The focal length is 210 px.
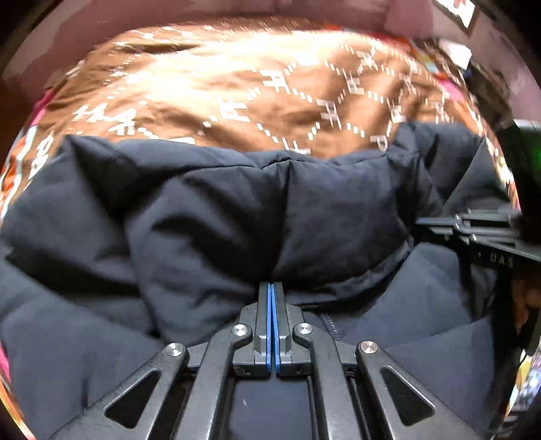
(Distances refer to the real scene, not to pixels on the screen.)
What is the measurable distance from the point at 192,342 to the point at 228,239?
2.36 inches

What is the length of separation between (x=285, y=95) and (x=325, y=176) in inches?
5.56

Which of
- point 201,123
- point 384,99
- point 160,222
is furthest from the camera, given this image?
point 384,99

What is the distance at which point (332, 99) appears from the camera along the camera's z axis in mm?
201

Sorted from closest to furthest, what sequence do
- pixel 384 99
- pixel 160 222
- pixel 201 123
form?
pixel 160 222 < pixel 201 123 < pixel 384 99

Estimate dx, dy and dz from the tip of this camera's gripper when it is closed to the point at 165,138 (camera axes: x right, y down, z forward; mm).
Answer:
(-93, -124, 30)

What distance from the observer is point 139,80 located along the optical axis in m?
0.18

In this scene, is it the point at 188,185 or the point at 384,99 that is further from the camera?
the point at 384,99

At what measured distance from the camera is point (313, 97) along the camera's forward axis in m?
0.20

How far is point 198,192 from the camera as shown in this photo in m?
0.11

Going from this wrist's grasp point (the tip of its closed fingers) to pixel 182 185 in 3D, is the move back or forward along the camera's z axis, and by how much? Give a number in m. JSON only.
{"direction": "back", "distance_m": 0.022}

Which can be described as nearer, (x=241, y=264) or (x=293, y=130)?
(x=241, y=264)

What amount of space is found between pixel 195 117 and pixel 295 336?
0.648 ft

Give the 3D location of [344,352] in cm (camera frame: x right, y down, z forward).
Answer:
(2.9, 4.5, 6.7)

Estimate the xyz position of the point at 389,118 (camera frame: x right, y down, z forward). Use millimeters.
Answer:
(155, -148, 201)

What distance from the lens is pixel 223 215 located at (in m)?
0.11

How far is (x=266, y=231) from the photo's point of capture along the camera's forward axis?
0.12 meters

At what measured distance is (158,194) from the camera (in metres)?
0.11

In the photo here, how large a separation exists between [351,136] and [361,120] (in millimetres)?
32

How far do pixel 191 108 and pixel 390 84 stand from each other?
0.28 m

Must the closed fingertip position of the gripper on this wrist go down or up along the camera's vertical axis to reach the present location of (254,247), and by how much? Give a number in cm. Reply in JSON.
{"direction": "up", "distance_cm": 2.8}

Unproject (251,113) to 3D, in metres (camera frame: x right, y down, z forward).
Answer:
(-0.016, -0.122, 0.185)

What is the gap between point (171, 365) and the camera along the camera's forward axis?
5.5 centimetres

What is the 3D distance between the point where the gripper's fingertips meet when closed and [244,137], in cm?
13.5

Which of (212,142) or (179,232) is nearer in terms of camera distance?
(179,232)

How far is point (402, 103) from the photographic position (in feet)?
0.66

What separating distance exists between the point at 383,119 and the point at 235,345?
275 mm
